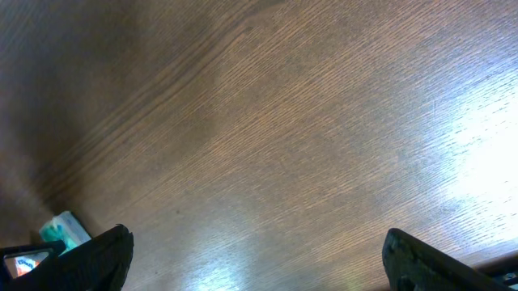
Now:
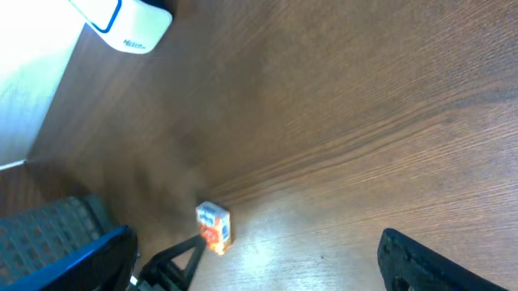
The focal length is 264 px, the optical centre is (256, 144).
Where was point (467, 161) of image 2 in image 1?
[271, 66]
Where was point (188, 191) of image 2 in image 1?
[24, 177]
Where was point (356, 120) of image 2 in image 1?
[176, 45]
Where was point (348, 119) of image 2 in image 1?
[168, 45]
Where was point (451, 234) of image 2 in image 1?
[276, 145]
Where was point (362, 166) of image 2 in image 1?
[191, 95]
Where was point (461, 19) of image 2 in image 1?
out of view
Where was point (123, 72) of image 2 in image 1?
out of view
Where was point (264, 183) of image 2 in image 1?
[104, 140]
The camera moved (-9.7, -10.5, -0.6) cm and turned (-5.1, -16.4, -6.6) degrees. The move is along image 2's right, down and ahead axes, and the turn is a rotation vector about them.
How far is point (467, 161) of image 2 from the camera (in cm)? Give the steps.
In image 1: (271, 66)
Lens distortion: small
Without the rotation = (271, 66) rotated by (5.1, 16.4, 6.6) degrees = (364, 41)
Shift in y = 41 - 161 = -120 px
Pixels from centre = 41 - 144 = -103 px
Depth = (focal length * move down - pixels from centre * move ahead) / shift = (264 * (-10.5) - (-103) * (-0.6)) / (-120) = (-2772 - 61.8) / (-120) = -2833.8 / (-120) = 23.6 cm
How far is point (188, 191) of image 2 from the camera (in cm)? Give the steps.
In image 1: (24, 177)
Lens distortion: small
Without the rotation = (24, 177) rotated by (5.1, 16.4, 6.6) degrees = (133, 131)
Shift in y = 131 - 191 = -60 px
Pixels from centre = 131 - 144 = -13 px
Depth = (focal length * move down - pixels from centre * move ahead) / shift = (264 * (-10.5) - (-13) * (-0.6)) / (-60) = (-2772 - 7.8) / (-60) = -2779.8 / (-60) = 46.3 cm
